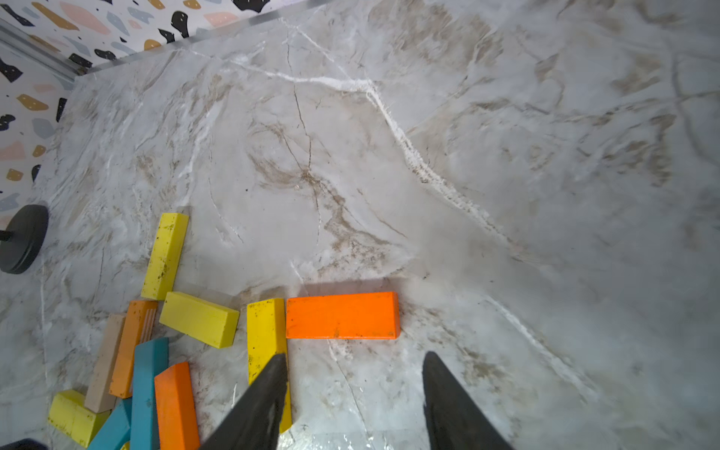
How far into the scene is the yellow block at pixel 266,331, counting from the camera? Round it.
~21cm.
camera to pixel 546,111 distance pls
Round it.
~18cm.
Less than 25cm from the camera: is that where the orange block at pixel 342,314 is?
Yes.
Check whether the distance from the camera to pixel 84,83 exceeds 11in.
Yes.
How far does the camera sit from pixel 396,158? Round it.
~21cm.
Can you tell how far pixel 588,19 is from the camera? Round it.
~18cm.
